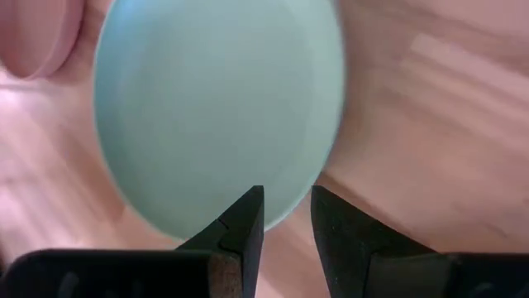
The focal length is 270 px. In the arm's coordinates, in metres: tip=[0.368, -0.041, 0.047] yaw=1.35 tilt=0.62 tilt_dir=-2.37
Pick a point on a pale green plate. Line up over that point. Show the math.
Pale green plate: at (219, 69)
Going straight down, the gripper lands at: (334, 180)
Error right in the image ≈ -0.078 m
Error up in the image ≈ 0.075 m
Image right, in the arm's axes = (cos(yaw), sin(yaw)) = (cos(1.35), sin(1.35)) = (0.219, 0.976)
Image up, in the arm's axes = (-sin(yaw), cos(yaw)) = (-0.976, 0.219)
Move = error right × image right + error up × image up = -0.078 × (0.219, 0.976) + 0.075 × (-0.976, 0.219) = (-0.090, -0.060) m
New position = tip + move = (0.368, -0.041) + (-0.090, -0.060) = (0.278, -0.101) m
Distance to move = √((-0.090)² + (-0.060)²) = 0.108 m
Lined up before the move (within 0.02 m)? 0.108 ≥ 0.02, so no
